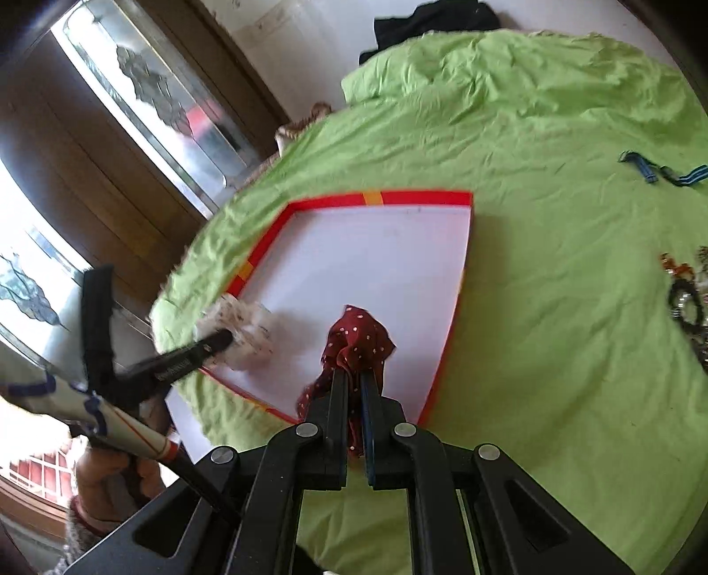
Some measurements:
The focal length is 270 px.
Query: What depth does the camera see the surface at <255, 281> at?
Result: Estimated at 34.3 cm.
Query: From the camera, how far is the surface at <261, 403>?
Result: Estimated at 23.2 cm.
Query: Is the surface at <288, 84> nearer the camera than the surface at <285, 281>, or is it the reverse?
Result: the surface at <285, 281>
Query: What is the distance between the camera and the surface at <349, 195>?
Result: 32.9 cm from the camera.
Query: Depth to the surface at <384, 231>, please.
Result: Maybe 29.7 cm.
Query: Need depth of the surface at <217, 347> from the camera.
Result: 22.6 cm from the camera.
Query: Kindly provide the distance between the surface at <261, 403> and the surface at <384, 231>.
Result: roughly 22.2 cm
